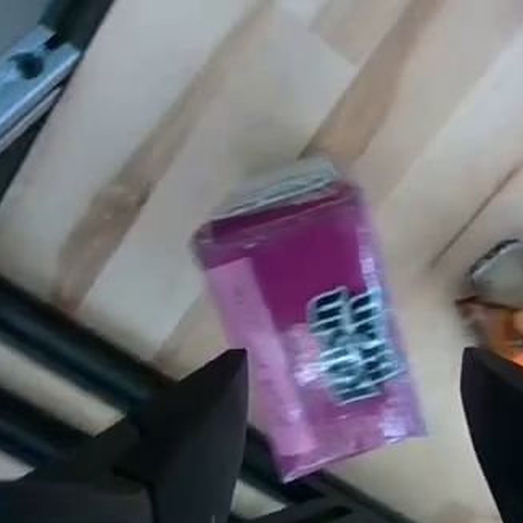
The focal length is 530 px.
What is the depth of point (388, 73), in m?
0.224
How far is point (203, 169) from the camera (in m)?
0.235
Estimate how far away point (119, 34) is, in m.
0.216
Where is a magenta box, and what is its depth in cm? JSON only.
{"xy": [309, 314], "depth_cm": 12.3}
